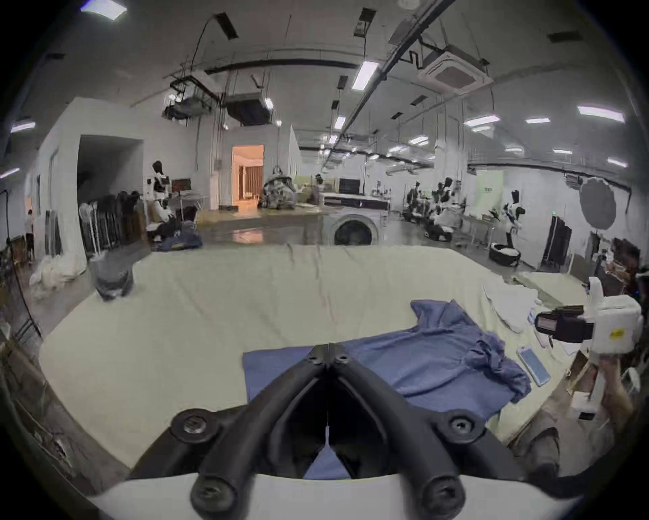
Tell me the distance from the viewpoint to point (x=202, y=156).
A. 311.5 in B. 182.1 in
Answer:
B
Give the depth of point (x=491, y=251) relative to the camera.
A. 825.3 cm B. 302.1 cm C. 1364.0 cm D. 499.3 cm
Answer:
B
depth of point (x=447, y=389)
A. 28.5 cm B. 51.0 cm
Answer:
A
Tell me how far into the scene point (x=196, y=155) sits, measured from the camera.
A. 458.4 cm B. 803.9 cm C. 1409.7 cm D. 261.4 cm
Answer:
A
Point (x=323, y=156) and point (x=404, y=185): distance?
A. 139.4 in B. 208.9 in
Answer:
A
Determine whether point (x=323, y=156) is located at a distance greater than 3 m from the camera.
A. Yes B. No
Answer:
A
